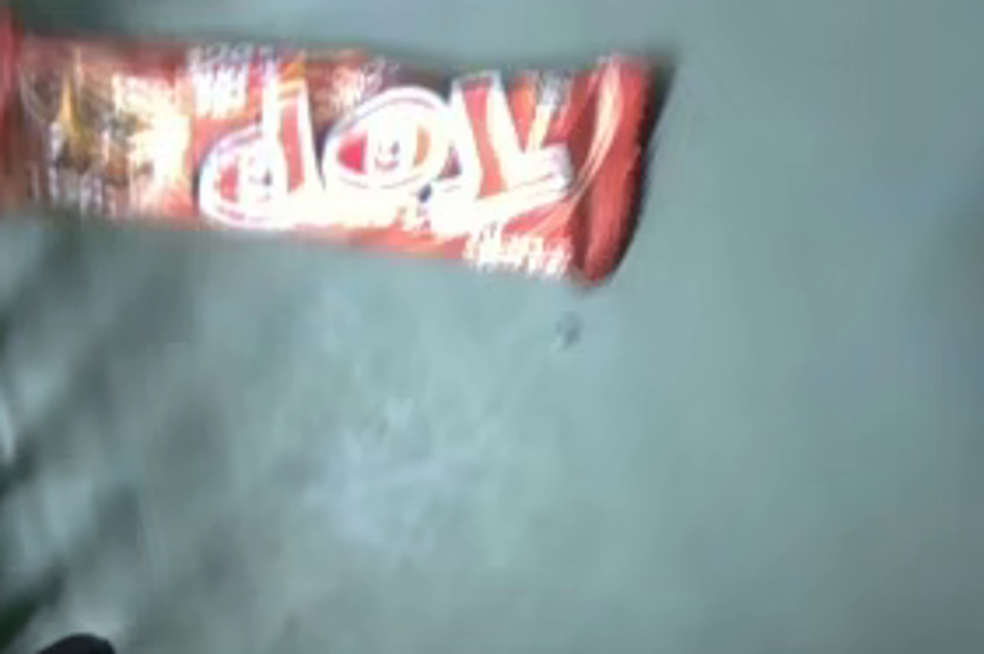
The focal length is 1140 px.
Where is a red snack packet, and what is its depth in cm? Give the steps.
Position in the image: (246, 138)
Edges: (289, 232), (309, 51)
Size in pixels = sqrt((309 - 289)^2 + (232 - 51)^2) = 182 px
Real size ≈ 4.6 cm
Distance = focal length * real size / size in pixels = 1140 * 4.6 / 182 = 28.8 cm
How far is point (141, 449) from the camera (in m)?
0.303
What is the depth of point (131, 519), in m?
0.305
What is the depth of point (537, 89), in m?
0.268
